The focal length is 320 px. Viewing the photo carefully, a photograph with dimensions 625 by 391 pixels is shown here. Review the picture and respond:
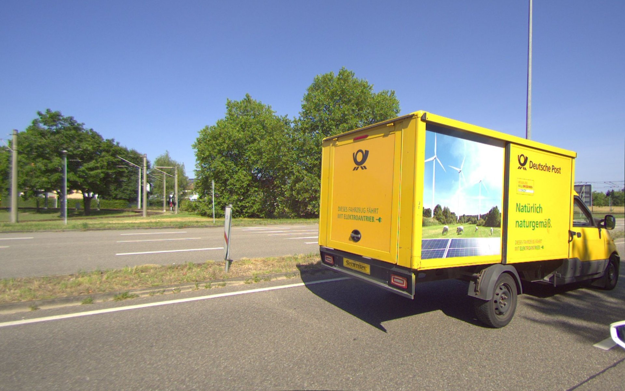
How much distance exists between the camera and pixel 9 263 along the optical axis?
709 centimetres

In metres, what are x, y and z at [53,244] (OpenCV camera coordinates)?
(-8.44, 1.45, 10.33)

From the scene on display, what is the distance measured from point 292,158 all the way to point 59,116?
4629 cm

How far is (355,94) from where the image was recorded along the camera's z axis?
2.63 metres

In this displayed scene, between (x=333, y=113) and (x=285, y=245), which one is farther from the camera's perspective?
(x=285, y=245)

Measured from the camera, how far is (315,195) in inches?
102

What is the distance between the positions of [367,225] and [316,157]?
75 cm

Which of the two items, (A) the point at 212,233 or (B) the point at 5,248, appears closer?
(B) the point at 5,248

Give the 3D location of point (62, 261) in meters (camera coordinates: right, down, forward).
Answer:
(-5.91, 1.42, 7.49)

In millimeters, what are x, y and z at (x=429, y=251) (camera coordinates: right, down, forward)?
(1154, 517, 3227)

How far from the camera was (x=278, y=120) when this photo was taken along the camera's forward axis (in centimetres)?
316

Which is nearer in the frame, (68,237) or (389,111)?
(389,111)

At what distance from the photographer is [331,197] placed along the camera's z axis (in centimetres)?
261

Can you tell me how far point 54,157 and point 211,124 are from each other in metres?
18.1

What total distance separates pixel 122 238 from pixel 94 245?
228 cm

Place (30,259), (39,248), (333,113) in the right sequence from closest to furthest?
(333,113), (30,259), (39,248)

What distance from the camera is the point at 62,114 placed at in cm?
3736

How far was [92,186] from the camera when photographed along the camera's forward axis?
49.5 meters

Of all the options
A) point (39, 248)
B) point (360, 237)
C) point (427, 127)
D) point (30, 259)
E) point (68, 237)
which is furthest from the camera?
point (68, 237)

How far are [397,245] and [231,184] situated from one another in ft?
136

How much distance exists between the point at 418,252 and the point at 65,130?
151 feet

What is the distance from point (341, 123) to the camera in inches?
104

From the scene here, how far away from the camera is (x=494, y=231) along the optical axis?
3720mm
